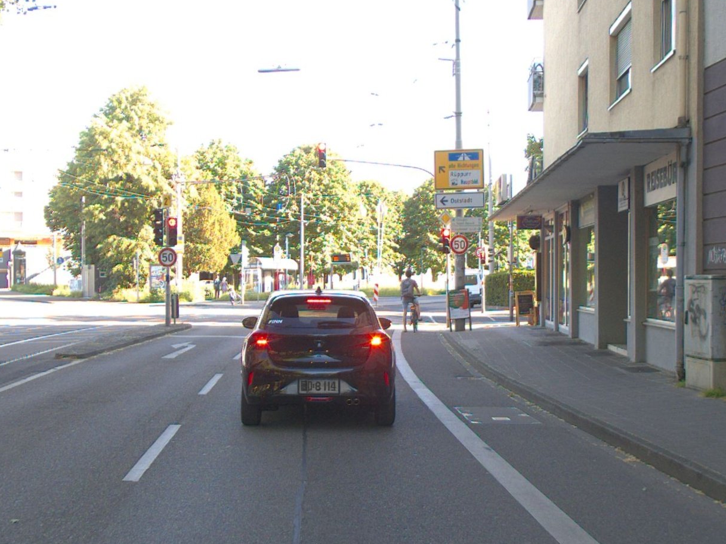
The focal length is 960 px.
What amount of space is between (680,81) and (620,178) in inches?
193

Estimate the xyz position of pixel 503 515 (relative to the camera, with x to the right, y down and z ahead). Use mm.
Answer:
(969, 1599, 6612)

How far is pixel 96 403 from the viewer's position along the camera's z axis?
40.7 ft

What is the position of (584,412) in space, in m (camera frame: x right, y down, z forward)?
(2.54, 1.54, 11.07)

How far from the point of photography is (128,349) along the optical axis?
21868 mm

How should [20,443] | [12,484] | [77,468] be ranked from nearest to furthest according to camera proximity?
[12,484], [77,468], [20,443]

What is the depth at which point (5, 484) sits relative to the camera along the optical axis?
736 cm

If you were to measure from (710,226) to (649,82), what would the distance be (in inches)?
148

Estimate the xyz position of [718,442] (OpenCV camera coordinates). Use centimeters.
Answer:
(317, 145, 859)

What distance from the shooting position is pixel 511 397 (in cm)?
1360

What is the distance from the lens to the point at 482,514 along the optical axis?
660 cm

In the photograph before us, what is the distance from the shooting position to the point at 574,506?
6.86 m

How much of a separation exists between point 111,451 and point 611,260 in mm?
13101

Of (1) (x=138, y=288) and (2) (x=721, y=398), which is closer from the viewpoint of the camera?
(2) (x=721, y=398)

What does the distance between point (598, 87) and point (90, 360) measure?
1152cm

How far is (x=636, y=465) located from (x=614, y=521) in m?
2.14

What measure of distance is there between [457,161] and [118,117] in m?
46.5

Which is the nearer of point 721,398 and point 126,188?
point 721,398

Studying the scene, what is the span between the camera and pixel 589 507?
22.3 ft

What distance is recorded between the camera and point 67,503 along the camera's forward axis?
6.73m

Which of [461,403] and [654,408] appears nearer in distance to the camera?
[654,408]

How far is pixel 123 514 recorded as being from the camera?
254 inches

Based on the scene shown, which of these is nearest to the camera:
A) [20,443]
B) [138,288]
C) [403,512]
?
[403,512]
